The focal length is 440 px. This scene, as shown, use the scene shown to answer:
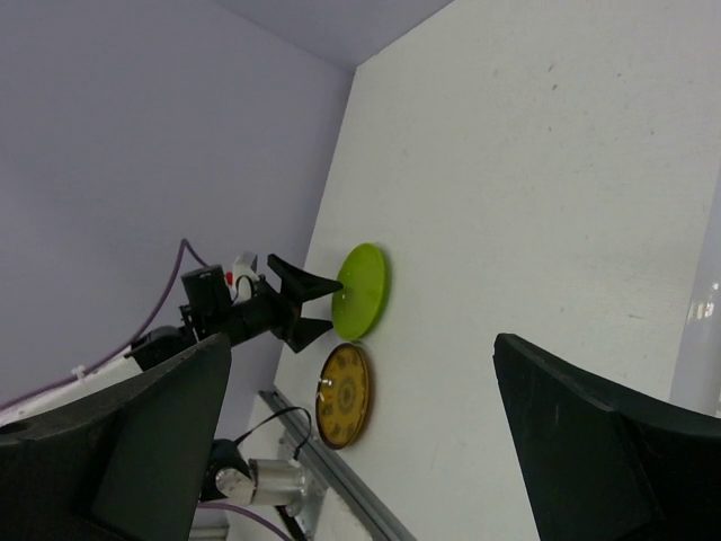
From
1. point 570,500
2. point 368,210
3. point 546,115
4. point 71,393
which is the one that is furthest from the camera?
point 368,210

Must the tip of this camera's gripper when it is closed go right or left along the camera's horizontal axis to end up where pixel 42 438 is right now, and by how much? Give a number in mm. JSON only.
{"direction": "left", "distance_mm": 45}

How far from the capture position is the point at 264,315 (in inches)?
24.81

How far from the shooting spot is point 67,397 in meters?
0.52

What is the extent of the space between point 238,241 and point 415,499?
0.62 m

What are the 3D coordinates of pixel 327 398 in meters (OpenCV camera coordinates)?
(-0.060, 0.193, 0.684)

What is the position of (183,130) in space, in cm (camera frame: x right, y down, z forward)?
(-35.0, -27.4, 84.3)

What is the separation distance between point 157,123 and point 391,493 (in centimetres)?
74.9

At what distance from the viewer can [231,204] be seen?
35.34 inches

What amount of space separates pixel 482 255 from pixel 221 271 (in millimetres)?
341

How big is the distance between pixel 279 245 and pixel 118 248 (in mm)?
305

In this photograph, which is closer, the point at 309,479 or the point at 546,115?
the point at 546,115

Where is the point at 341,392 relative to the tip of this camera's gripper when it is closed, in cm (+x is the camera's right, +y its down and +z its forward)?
(-3.4, 15.3, 50.8)

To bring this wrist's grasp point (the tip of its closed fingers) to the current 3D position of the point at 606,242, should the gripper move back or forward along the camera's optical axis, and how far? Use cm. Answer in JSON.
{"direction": "forward", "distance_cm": 20.6}

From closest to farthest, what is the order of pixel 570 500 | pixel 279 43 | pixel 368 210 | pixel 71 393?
1. pixel 570 500
2. pixel 71 393
3. pixel 368 210
4. pixel 279 43

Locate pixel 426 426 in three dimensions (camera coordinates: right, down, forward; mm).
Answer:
(66, 168, 486)

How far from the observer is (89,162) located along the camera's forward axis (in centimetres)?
78.1

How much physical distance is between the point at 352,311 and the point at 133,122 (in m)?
0.54

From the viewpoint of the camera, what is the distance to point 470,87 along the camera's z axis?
56.9cm

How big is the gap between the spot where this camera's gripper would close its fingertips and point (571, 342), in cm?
27.3

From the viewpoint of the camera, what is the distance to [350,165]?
849 mm

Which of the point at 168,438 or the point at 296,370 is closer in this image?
the point at 168,438

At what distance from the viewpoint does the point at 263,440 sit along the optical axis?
0.87 metres

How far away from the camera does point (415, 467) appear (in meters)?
0.48

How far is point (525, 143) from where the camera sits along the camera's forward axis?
46.0 cm

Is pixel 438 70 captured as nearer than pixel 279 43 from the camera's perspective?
Yes

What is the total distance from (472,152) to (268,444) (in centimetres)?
63.7
